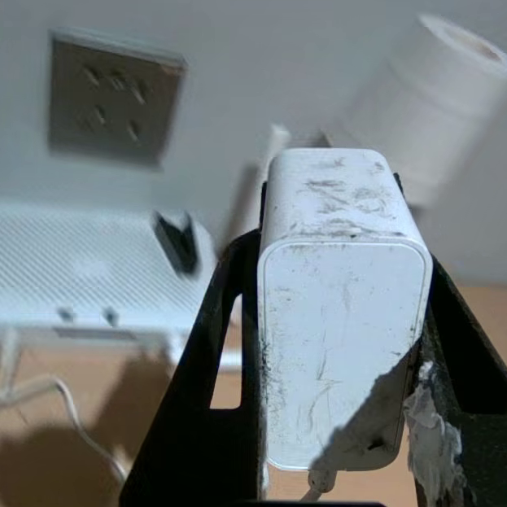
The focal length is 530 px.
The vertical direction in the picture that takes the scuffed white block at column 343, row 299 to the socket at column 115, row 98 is up.
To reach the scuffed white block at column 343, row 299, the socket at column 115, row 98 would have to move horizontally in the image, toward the right.
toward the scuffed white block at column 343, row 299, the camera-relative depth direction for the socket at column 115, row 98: closer
